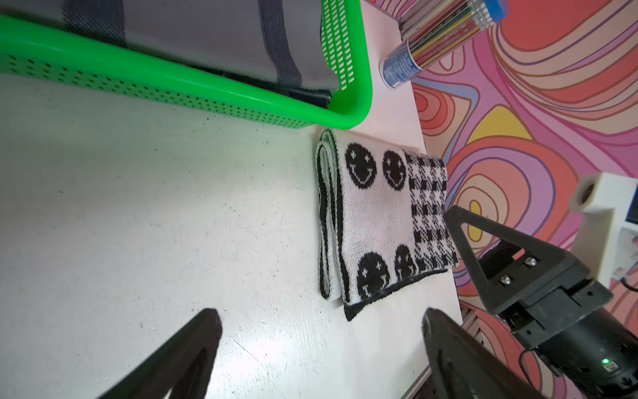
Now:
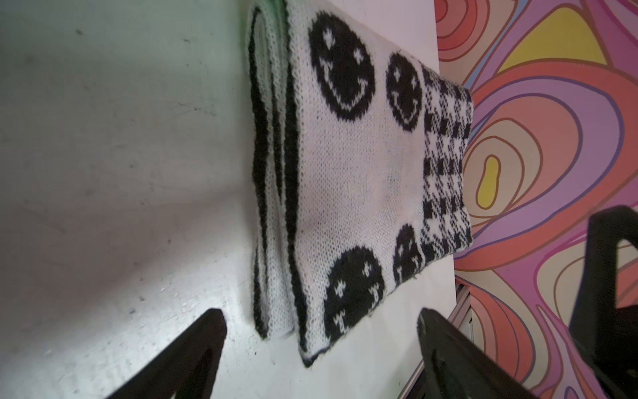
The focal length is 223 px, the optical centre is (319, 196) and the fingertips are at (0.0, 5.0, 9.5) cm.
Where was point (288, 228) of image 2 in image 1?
[338, 239]
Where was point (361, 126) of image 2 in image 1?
[370, 190]
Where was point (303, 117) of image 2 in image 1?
[344, 190]
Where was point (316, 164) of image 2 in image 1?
[350, 210]
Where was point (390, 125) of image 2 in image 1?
[386, 188]
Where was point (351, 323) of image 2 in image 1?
[371, 291]
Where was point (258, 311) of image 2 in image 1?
[322, 286]
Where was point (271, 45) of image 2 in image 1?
[329, 161]
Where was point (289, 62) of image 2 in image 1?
[337, 168]
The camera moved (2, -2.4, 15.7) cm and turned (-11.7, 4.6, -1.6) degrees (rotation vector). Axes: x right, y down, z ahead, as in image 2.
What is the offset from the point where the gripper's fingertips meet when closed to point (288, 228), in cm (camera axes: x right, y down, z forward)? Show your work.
Match in image 1: (338, 239)
Lens distortion: small
With the camera's turn undone = (338, 239) rotated by (11.7, -4.6, 1.6) degrees = (319, 193)
Shift in y = 193 - 228 = -35 px
Pixels from centre = 193 - 196 = -3 px
Depth = (focal length * move down - pixels from centre * move ahead) / shift = (223 * (-2.4) - (-3) * 15.7) / (-35) = (-535.2 - (-47.1)) / (-35) = -488.1 / (-35) = 13.9 cm
Right of the camera: about -1.9 cm
Down from the camera: about 1.8 cm
Offset = (right, down, depth) - fingertips = (-1.9, 1.8, 13.9) - (0.0, 5.0, 9.5) = (-1.9, -3.2, 4.4) cm
Would closing now pinch that exact spot? no
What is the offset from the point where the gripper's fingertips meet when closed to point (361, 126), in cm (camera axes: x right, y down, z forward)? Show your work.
Match in image 1: (370, 190)
Lens distortion: small, but non-square pixels can throw off triangulation
Depth: about 15.7 cm
Right of the camera: about 3.0 cm
Down from the camera: about -4.6 cm
Offset = (right, down, depth) - fingertips = (3.0, -4.6, 15.7) - (0.0, 5.0, 9.5) = (3.0, -9.6, 6.2) cm
Would closing now pinch that exact spot? no
